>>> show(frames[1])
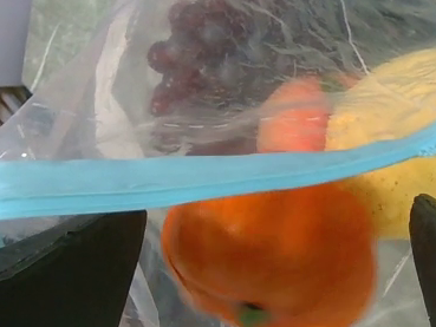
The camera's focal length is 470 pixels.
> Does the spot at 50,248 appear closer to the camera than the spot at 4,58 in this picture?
yes
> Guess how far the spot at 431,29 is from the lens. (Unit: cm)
around 22.4 centimeters
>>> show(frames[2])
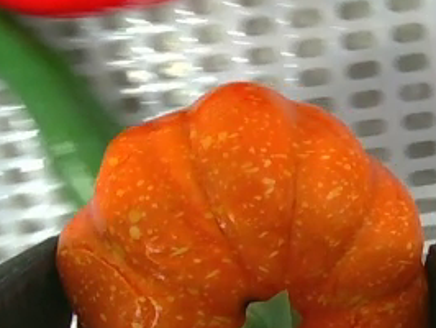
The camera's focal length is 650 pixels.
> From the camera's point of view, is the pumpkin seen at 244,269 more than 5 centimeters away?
yes
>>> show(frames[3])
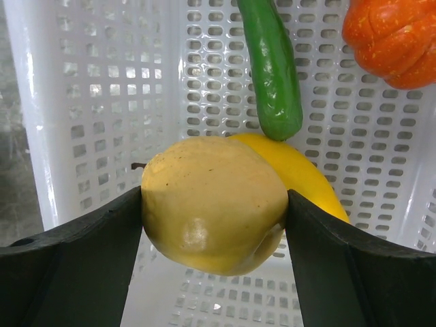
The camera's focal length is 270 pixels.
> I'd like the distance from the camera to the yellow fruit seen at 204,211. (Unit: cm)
around 10.8 centimeters
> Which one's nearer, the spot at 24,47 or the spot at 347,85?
the spot at 24,47
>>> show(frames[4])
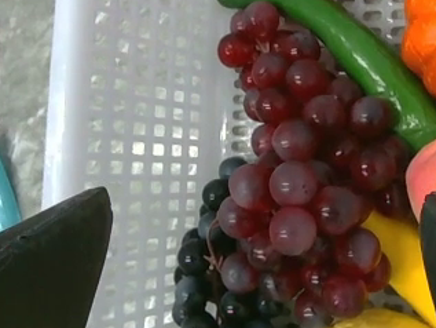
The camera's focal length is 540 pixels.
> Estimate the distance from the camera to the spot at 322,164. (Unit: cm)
around 24.8 centimeters
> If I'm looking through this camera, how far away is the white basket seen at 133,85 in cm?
around 28.7 centimeters
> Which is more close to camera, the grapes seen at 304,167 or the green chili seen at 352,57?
the grapes
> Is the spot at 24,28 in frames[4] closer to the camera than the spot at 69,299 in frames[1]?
no
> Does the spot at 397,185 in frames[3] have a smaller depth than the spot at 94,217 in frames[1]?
no
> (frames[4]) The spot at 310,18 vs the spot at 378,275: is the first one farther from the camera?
yes
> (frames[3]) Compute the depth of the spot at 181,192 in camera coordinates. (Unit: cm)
around 11.3 centimeters
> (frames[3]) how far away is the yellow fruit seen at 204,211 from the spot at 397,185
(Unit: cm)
around 17.1 centimeters
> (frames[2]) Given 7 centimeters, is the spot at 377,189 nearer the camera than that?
no
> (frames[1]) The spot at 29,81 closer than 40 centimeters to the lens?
no
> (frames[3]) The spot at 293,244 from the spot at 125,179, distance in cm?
around 11.3 centimeters
